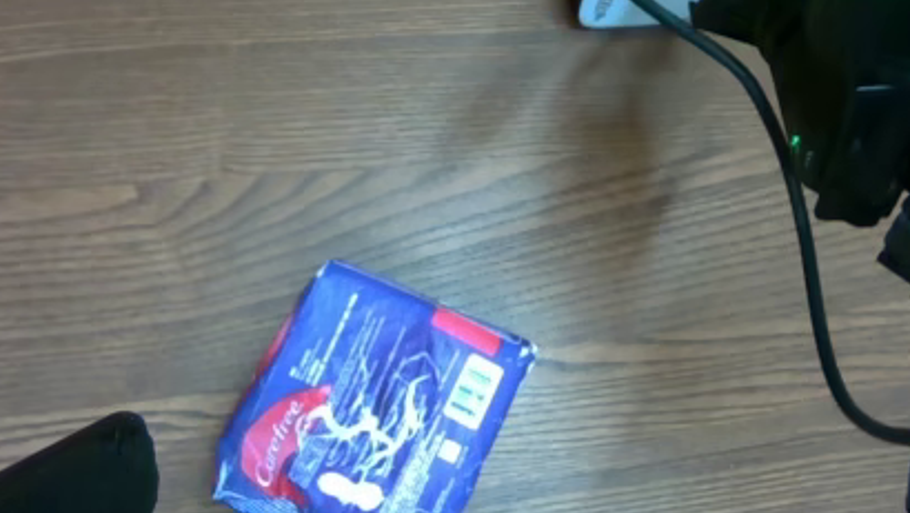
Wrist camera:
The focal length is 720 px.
1. In gripper-forward terms, how far away is the purple packet from the tips (inches)? Roughly is fine.
around 7 in
2. Should the end effector go left or right so it's aligned with the purple packet?
left
